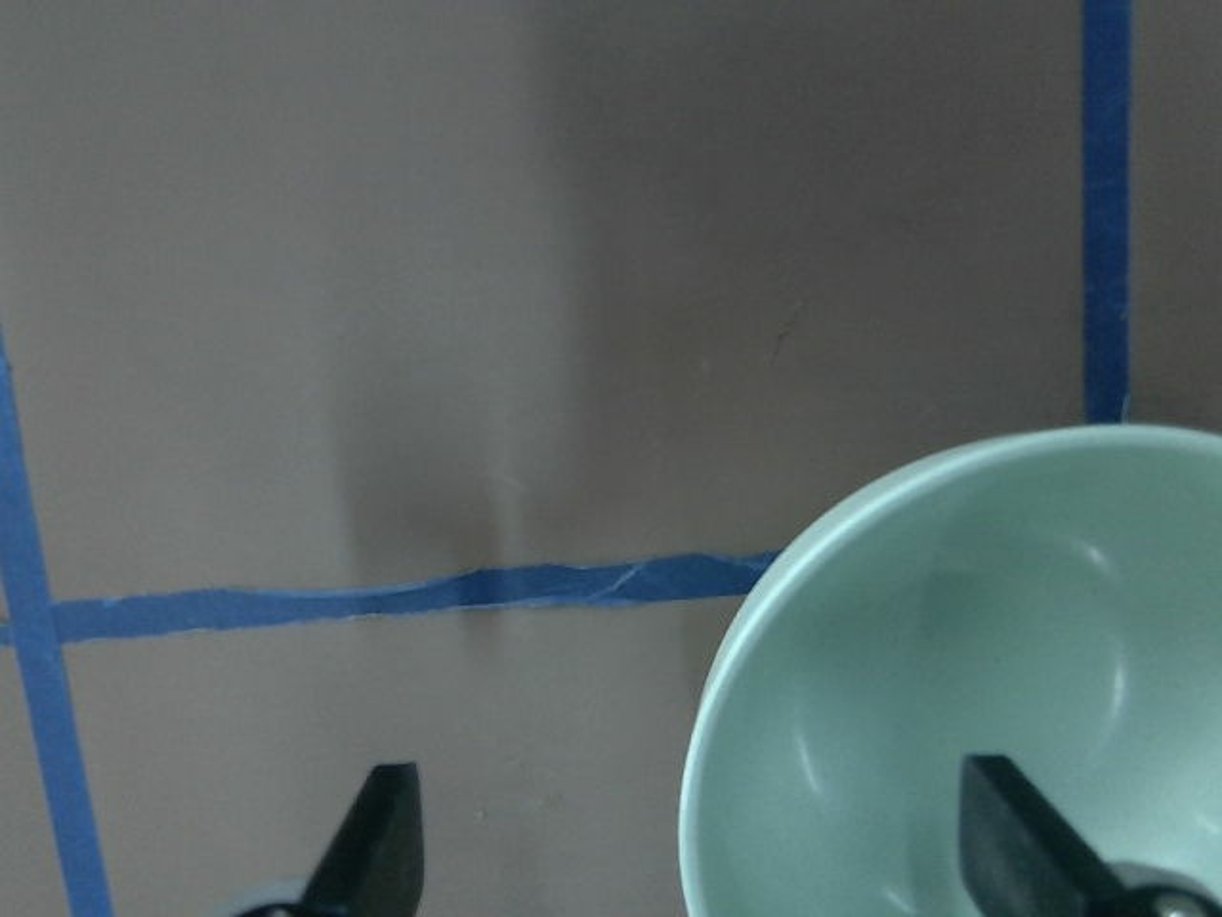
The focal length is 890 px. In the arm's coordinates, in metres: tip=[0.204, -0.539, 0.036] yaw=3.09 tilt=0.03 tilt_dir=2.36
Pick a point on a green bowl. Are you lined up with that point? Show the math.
Green bowl: pixel (1012, 597)
Where the gripper would land: (684, 779)
Gap right in the picture: about 0.072 m
Gap up in the picture: about 0.024 m
Picture right, in the arm's axes = (cos(yaw), sin(yaw)) = (cos(3.09), sin(3.09)) = (-0.999, 0.052)
Picture up, in the arm's axes = (-sin(yaw), cos(yaw)) = (-0.052, -0.999)
Move = gap right * picture right + gap up * picture up = 0.072 * (-0.999, 0.052) + 0.024 * (-0.052, -0.999) = (-0.073, -0.020) m
Goal = tip + move = (0.204, -0.539) + (-0.073, -0.020) = (0.131, -0.559) m
Length of the move = sqrt((-0.073)^2 + (-0.020)^2) = 0.076 m
Lined up (within 0.02 m)? 0.076 >= 0.02, so no
